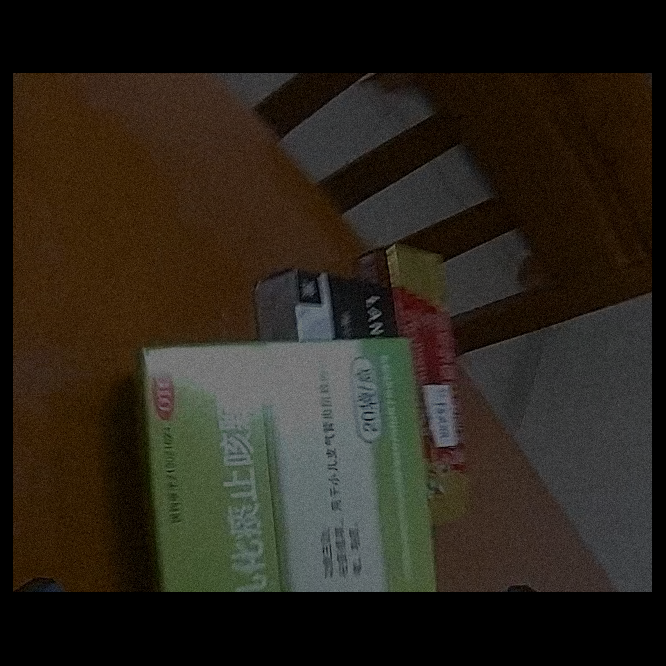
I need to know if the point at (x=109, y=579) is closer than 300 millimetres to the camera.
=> yes
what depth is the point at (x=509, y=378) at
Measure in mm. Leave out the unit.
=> 1725
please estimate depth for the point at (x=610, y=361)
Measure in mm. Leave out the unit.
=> 1575
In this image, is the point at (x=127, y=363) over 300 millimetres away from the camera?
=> no
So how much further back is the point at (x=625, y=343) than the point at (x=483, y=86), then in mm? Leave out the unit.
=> 1084
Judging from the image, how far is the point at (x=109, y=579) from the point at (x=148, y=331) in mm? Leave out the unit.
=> 82
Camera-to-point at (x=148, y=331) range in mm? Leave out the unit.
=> 219
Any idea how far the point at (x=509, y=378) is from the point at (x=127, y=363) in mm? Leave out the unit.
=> 1611
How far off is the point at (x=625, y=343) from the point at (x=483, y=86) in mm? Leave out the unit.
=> 1265
